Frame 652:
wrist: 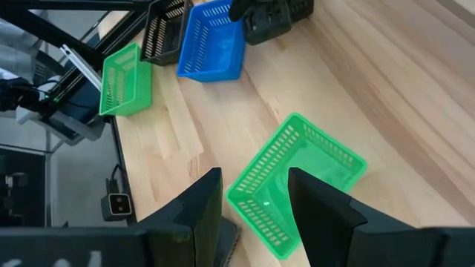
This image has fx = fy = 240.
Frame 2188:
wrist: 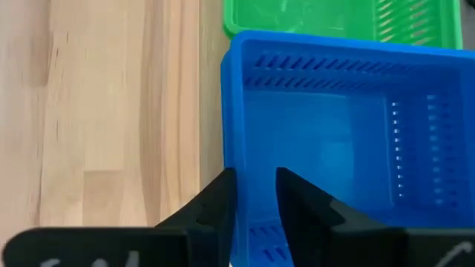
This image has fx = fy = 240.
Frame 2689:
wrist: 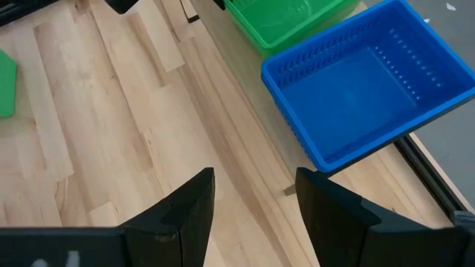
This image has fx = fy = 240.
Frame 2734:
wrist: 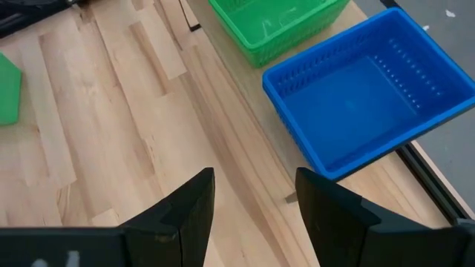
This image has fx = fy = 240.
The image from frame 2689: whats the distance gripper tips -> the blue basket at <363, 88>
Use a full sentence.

Measured at the fingertips, my distance to the blue basket at <363, 88> is 21.7 cm.

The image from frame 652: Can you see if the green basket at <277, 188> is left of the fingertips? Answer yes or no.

no

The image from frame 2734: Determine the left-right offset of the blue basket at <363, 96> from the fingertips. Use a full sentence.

Lining my fingers up with the blue basket at <363, 96> takes a sideways move of 13.2 cm right.

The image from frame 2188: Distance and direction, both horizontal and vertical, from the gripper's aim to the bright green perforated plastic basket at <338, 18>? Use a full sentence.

For the TCP to aim directly at the bright green perforated plastic basket at <338, 18>, the required in-plane correction is 15.3 cm right and 9.7 cm up.

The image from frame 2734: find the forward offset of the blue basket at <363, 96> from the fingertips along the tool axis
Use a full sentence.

Along the gripper's pointing direction, the blue basket at <363, 96> lies ahead of the fingertips by 17.2 cm.

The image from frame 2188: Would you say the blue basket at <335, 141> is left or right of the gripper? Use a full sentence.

With the gripper as reference, the blue basket at <335, 141> sits to the right.

